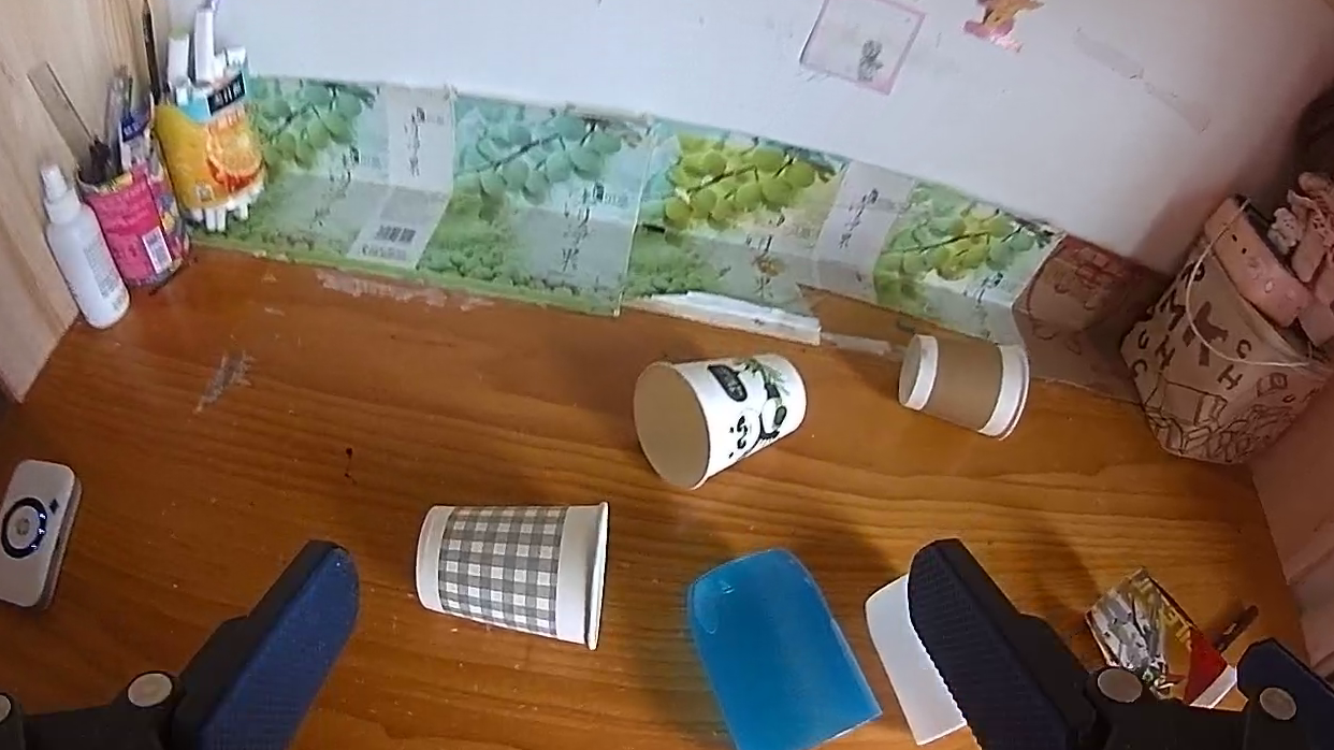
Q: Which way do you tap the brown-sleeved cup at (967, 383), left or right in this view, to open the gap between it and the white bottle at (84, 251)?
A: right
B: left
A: A
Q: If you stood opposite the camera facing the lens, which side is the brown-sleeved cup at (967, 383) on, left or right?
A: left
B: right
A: A
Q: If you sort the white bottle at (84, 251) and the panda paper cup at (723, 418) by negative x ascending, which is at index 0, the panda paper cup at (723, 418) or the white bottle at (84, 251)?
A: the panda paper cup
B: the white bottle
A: A
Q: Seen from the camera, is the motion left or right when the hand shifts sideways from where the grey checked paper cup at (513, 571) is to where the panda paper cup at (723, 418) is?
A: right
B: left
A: A
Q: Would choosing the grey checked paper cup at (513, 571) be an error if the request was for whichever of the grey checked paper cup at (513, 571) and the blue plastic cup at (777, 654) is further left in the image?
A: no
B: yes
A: A
